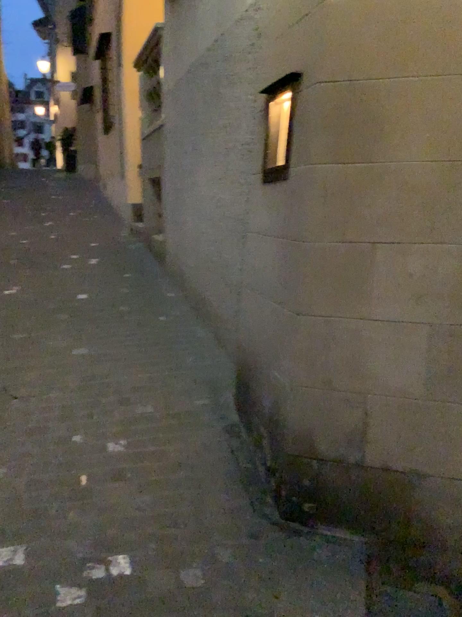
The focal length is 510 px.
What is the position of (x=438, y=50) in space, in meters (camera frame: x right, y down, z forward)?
(0.75, -0.90, 1.85)

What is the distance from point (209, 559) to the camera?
194 centimetres

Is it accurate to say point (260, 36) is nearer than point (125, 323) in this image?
Yes

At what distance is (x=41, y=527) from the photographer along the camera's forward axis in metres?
2.02

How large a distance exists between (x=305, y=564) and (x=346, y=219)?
133cm

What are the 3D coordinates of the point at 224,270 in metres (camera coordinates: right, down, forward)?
(-0.04, -0.21, 3.46)

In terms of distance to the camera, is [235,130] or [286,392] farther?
[235,130]

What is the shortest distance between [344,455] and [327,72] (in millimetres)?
1537

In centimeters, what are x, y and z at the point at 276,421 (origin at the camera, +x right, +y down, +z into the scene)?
(22, 56, 239)

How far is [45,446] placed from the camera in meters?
2.56

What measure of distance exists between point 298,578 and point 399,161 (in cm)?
159

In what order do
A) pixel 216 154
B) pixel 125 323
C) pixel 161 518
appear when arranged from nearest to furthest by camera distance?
pixel 161 518, pixel 216 154, pixel 125 323

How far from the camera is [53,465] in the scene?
7.93 feet

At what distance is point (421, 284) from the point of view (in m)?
1.95

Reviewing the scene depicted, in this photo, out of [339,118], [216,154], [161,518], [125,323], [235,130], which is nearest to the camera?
[339,118]

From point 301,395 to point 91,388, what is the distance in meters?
1.52

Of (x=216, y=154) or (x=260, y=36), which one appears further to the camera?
(x=216, y=154)

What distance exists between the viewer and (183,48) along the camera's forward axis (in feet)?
14.2

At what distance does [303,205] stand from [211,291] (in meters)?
1.86

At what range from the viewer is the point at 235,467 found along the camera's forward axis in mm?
2498

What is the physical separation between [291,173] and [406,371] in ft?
2.99

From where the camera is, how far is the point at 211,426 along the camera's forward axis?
2.81m

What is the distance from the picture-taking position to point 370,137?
1.96 meters
